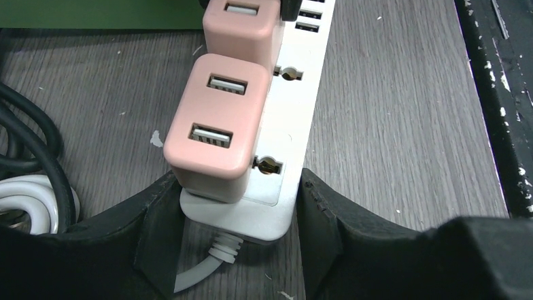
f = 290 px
Seen from the camera, is the motion right or left when the hand shifts sideways from where the white power strip near (255, 218) is to where the green power strip near (21, 0) is? Return JSON.
Answer: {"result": "left"}
If a perception system reported the green power strip near (21, 0)'s side relative to the gripper in the camera view with left and right swapped by a bug, which side would it report, right or left? Return JSON.
Answer: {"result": "right"}
A helper must lay a rope straight from the camera to one object. Which requires the shortest rope, the green power strip near (21, 0) or the plug near (213, 131)? Return JSON.
Answer: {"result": "the plug"}
